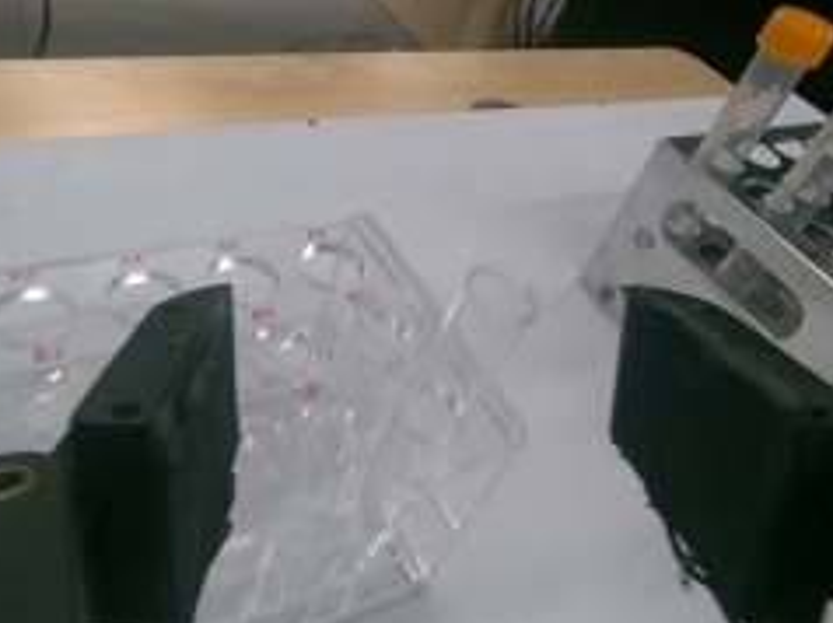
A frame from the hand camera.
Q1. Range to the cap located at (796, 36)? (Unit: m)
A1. 0.24 m from the camera.

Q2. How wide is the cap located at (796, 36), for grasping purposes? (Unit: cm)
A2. My estimate is 2 cm.

